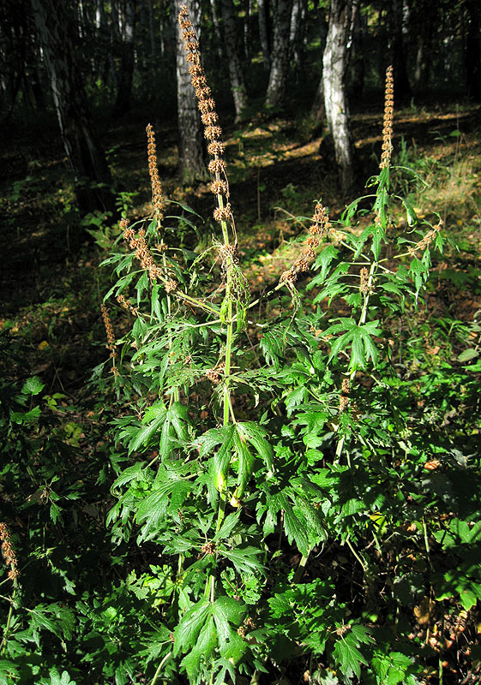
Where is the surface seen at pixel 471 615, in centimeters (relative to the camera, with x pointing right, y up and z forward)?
(118, -139, 221)

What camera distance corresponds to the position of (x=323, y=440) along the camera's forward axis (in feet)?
6.61

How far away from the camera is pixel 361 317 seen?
6.36 ft

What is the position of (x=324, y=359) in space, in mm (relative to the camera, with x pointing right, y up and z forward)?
(430, -86, 2213)

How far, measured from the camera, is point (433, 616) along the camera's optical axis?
2.14m

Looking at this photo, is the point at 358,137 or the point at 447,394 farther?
the point at 358,137

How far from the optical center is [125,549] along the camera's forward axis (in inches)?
81.1

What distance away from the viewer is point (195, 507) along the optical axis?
5.67 feet

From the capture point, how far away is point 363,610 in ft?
7.29

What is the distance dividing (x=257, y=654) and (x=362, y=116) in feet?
43.0

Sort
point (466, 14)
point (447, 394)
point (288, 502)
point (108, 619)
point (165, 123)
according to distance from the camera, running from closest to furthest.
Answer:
point (288, 502) < point (108, 619) < point (447, 394) < point (466, 14) < point (165, 123)

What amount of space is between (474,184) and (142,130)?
953cm

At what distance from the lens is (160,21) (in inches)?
1103

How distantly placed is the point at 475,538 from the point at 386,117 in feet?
6.40

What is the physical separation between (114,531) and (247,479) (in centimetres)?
91

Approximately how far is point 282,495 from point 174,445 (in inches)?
16.3

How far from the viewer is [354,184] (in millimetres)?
6660

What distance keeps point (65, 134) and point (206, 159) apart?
265cm

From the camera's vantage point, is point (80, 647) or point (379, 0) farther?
point (379, 0)

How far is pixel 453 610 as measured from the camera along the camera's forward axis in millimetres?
2148

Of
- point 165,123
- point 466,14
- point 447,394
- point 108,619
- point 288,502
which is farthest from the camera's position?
point 165,123

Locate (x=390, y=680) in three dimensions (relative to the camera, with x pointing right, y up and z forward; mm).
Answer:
(571, -1288, 1647)

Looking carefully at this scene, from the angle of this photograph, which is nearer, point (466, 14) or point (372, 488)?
point (372, 488)
